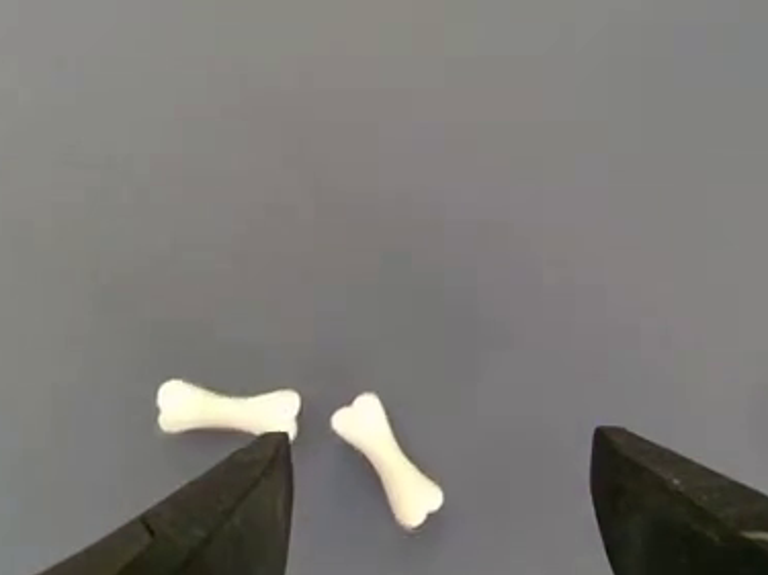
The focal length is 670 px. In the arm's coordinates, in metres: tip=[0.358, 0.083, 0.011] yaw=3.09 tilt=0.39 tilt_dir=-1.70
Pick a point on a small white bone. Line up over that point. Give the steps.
Small white bone: pixel (363, 428)
Spot straight below the gripper: (431, 462)
Offset right in the picture ≈ -0.012 m
Offset up in the picture ≈ 0.006 m
Picture right, in the arm's axes = (cos(yaw), sin(yaw)) = (cos(3.09), sin(3.09)) = (-0.999, 0.052)
Picture up, in the arm's axes = (-sin(yaw), cos(yaw)) = (-0.052, -0.999)
Move = offset right × picture right + offset up × picture up = -0.012 × (-0.999, 0.052) + 0.006 × (-0.052, -0.999) = (0.012, -0.007) m
Goal = tip + move = (0.358, 0.083) + (0.012, -0.007) = (0.370, 0.076) m
Length of the move = √(0.012² + (-0.007)²) = 0.014 m
Already lined up (within 0.02 m)? 0.014 < 0.02, so yes
